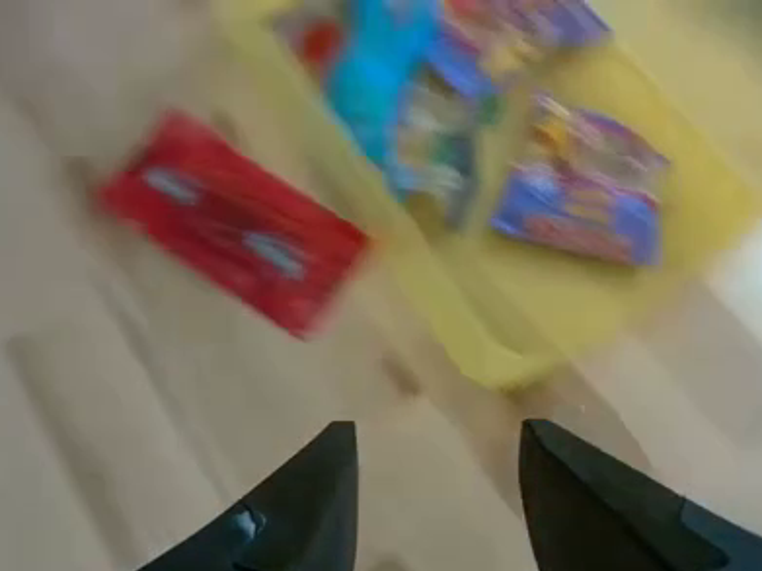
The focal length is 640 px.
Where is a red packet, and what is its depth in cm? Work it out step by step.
Position in the image: (223, 213)
Edges: (139, 156), (336, 289)
Size in the image = sqrt((336 - 139)^2 + (289 - 156)^2) = 238 px
Real size ≈ 10.6 cm
Distance from the camera = focal length * real size / size in the image = 640 * 10.6 / 238 = 28.5 cm
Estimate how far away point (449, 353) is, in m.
0.258
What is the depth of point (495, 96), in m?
0.290
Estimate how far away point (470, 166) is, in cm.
27.0
